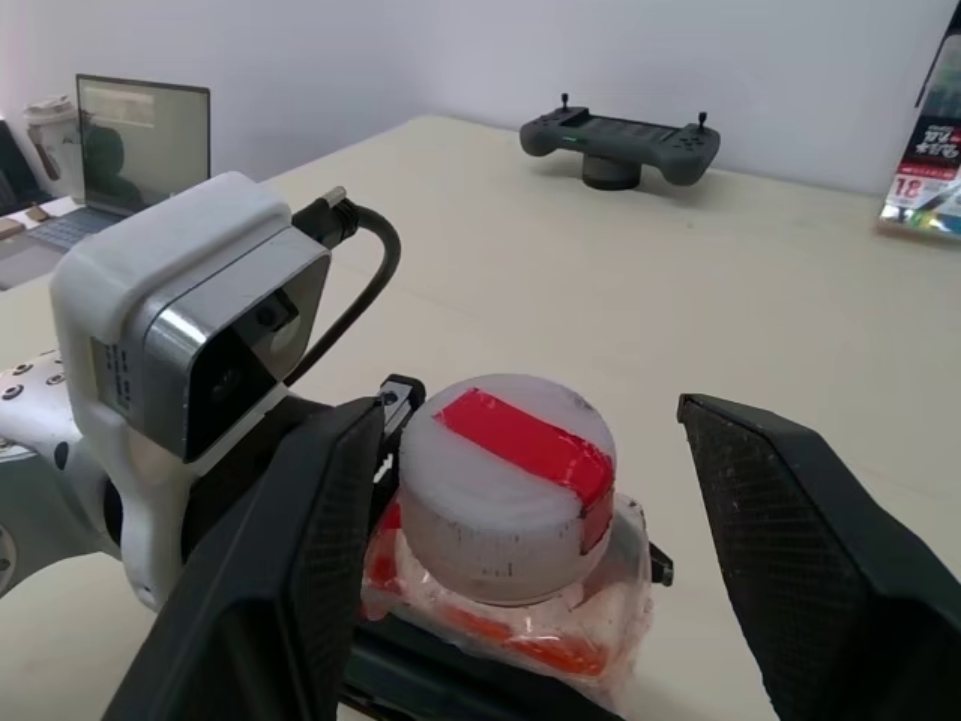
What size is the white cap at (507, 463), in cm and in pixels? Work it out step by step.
Actual size ≈ 4.2 cm
Endpoints: (507, 376), (507, 604)
Size in pixels = 604 − 376 = 228 px
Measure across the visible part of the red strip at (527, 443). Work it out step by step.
Actual size ≈ 3.5 cm
Endpoints: (469, 390), (610, 518)
Size in pixels = √((610 − 469)² + (518 − 390)²) = 190 px
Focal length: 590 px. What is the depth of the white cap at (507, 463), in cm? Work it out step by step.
Depth = focal length × actual size / size in pixels = 590 × 4.2 / 228 = 10.9 cm
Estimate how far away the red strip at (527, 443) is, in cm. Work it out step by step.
Depth = focal length × actual size / size in pixels = 590 × 3.5 / 190 = 10.9 cm
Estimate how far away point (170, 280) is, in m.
0.106
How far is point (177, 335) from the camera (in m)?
0.103
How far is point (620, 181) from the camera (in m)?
0.631
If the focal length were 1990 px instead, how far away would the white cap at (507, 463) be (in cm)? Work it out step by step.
Depth = focal length × actual size / size in pixels = 1990 × 4.2 / 228 = 36.7 cm
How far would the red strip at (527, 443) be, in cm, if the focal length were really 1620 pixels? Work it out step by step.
Depth = focal length × actual size / size in pixels = 1620 × 3.5 / 190 = 29.8 cm
